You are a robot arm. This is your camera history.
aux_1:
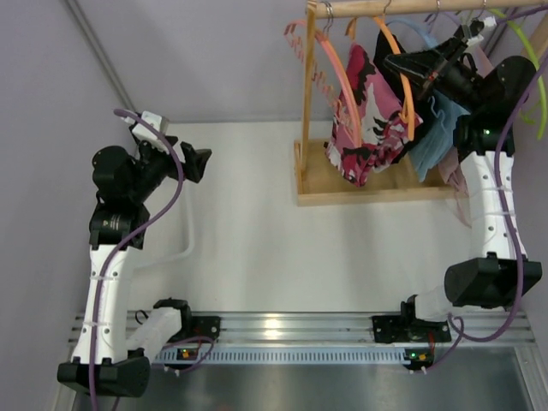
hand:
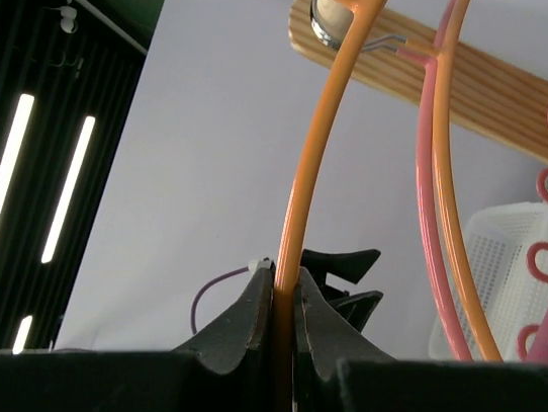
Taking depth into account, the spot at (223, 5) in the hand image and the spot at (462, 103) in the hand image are 0.752 m apart.
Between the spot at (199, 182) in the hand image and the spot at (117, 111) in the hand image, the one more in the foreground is the spot at (199, 182) in the hand image.
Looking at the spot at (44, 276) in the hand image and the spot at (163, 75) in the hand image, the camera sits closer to the spot at (163, 75) in the hand image.
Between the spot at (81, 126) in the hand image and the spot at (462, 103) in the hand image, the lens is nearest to the spot at (462, 103) in the hand image.
